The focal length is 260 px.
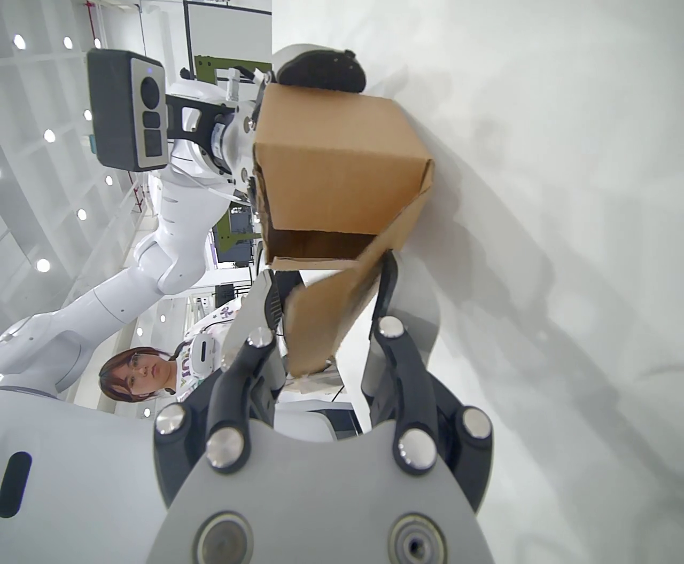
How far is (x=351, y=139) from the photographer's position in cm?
11.6

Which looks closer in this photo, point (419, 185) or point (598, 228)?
point (598, 228)

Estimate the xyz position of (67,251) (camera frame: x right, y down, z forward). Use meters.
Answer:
(-4.855, -0.250, 4.151)

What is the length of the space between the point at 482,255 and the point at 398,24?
15.1cm

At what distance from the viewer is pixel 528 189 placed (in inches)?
3.76

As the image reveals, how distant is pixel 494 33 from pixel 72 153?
22.013ft

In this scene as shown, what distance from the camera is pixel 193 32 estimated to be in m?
1.102

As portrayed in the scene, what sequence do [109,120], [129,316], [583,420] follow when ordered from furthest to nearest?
[129,316] > [109,120] > [583,420]

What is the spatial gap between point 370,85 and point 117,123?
0.559 ft

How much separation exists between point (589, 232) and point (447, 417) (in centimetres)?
7.5

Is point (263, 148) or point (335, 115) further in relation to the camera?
point (335, 115)

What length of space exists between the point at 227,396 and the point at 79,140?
692.8 centimetres

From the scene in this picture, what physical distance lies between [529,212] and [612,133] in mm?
34

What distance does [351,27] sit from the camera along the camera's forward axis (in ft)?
0.662

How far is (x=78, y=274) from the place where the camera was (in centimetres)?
428.6

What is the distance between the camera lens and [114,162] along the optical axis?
15.0 centimetres

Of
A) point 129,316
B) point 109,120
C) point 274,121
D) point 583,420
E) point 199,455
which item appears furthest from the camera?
point 129,316

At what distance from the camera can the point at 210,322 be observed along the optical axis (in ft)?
3.236

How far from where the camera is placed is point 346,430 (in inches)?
21.30

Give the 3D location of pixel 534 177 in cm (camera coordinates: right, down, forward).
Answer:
(7.3, -3.3, 9.3)

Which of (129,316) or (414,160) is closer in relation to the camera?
(414,160)

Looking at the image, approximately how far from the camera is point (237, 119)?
204mm

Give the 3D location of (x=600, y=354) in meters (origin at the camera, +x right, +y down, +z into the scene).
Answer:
(0.086, 0.030, 0.078)
